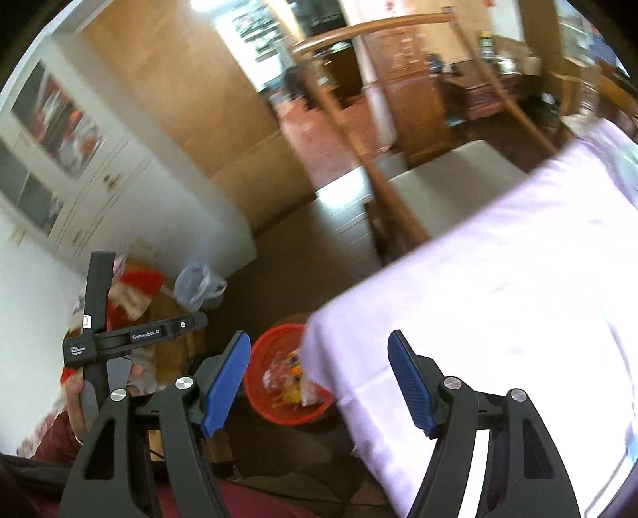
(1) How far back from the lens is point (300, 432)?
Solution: roughly 89.9 centimeters
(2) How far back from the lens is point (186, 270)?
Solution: roughly 125.1 centimeters
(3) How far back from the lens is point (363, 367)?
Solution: roughly 22.1 centimeters
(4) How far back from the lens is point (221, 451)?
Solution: roughly 85.3 centimeters
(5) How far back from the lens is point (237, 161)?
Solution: roughly 131.8 centimeters
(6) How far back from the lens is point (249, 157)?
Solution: roughly 132.6 centimeters
